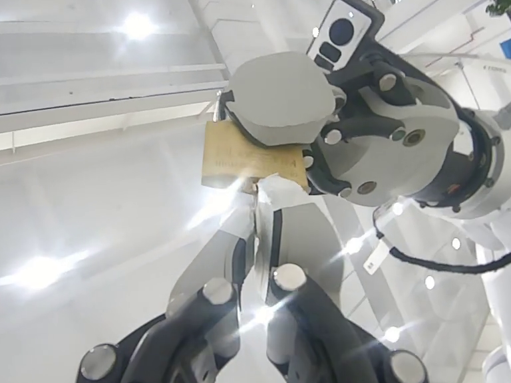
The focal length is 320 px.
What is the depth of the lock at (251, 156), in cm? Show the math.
Actual size ≈ 5.4 cm
Edges: (203, 152), (303, 161)
Apparent size = √((303 − 203)² + (161 − 152)²) = 100 px
Distance from the camera = focal length × actual size ÷ apparent size = 320 × 5.4 ÷ 100 = 17.3 cm
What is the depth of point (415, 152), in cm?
20.4
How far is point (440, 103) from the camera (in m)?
0.200
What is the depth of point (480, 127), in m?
0.252
